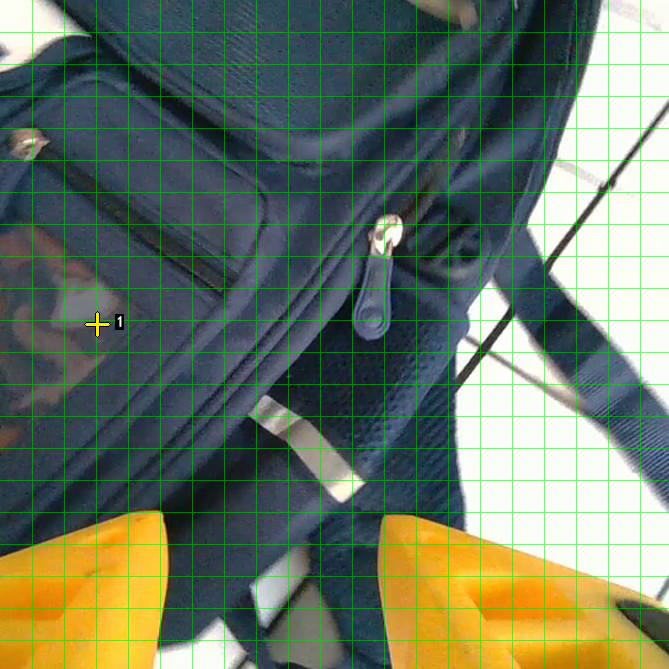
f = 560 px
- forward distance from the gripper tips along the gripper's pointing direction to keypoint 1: 0.10 m
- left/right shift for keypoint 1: left: 0.06 m
